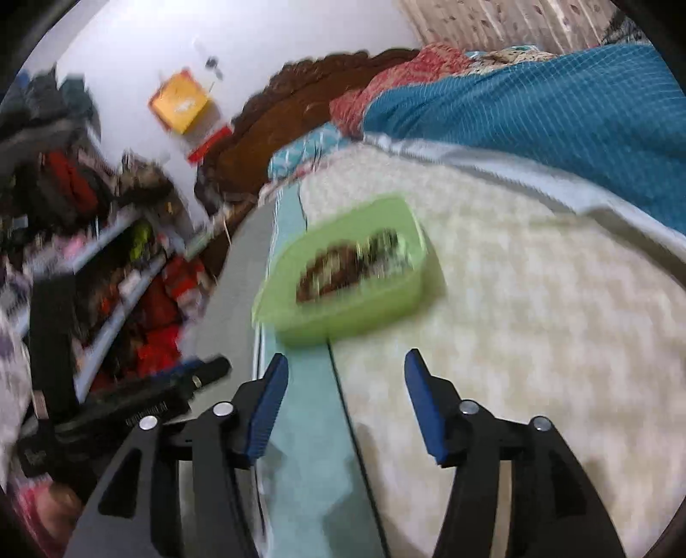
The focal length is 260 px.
depth at the spot at pixel column 213, row 371	175 millimeters
the spot at pixel column 318, row 171 distance to camera	897 millimeters
greater camera distance (the spot at pixel column 323, row 228, the spot at pixel column 256, row 180)	The spot at pixel column 256, row 180
camera-to-spot at pixel column 535, row 423 distance	61 millimeters
